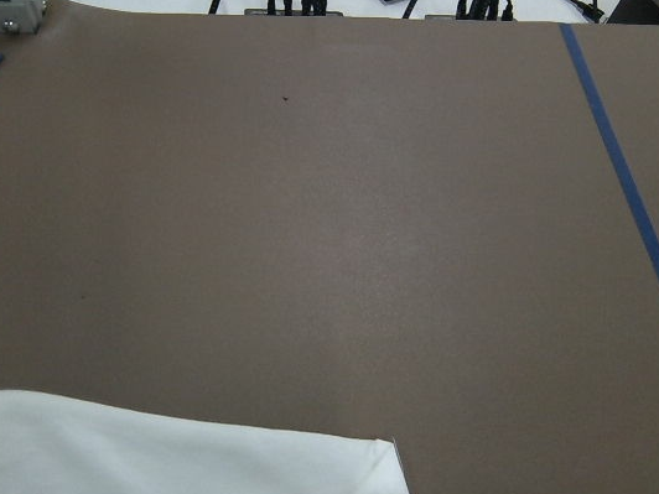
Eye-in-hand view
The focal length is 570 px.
depth from camera for the spot at pixel [657, 29]
Give it in mm. Just the number. 457
Camera-to-spot at pixel [195, 424] range? Give it in mm. Just the number. 262
How far is the spot at pixel [395, 482] away from the spot at pixel [81, 45]? Give it in mm. Just the number. 328
Say which is more distant from the camera: the spot at pixel [81, 45] or the spot at pixel [395, 482]. spot at pixel [81, 45]
which one closer to camera, the spot at pixel [166, 145] or the spot at pixel [518, 79]? spot at pixel [166, 145]
Please estimate how far the spot at pixel [166, 145] lies from the spot at pixel [518, 79]. Give it in mm. Just the number. 246
Compute the depth of the spot at pixel [157, 69] in camera coordinates. Give it in mm. Just the number. 372
